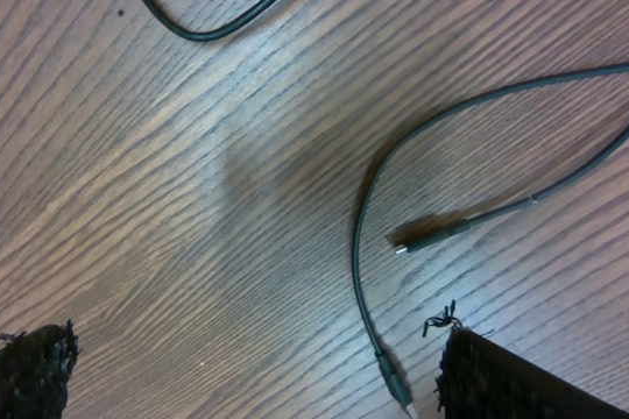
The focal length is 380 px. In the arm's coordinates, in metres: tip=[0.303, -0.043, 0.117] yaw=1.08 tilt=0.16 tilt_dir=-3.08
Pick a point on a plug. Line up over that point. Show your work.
Plug: at (394, 378)
Going straight down, the gripper lands at: (282, 206)
Error right in the picture ≈ 0.071 m
Error up in the picture ≈ -0.103 m
Picture right, in the arm's axes = (cos(yaw), sin(yaw)) = (cos(1.08), sin(1.08)) = (0.471, 0.882)
Picture up, in the arm's axes = (-sin(yaw), cos(yaw)) = (-0.882, 0.471)
Move = error right × picture right + error up × picture up = 0.071 × (0.471, 0.882) + (-0.103) × (-0.882, 0.471) = (0.124, 0.014) m
Target = tip + move = (0.303, -0.043) + (0.124, 0.014) = (0.427, -0.029) m
Distance to move = √(0.124² + 0.014²) = 0.125 m
Lined up to begin with (within 0.02 m)? 0.125 ≥ 0.02, so no
